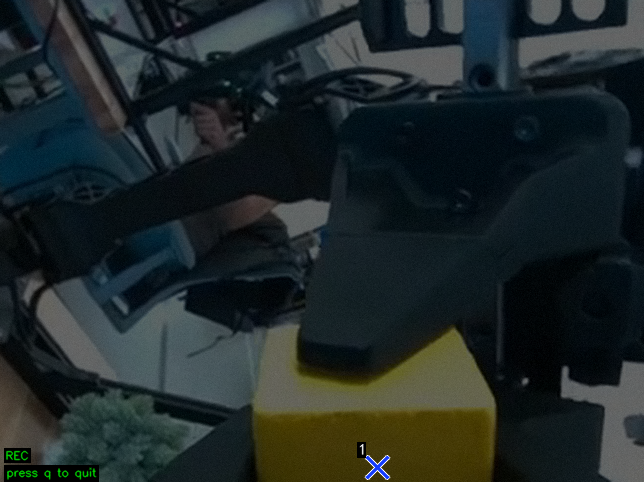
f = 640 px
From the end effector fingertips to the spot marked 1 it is 27 mm.
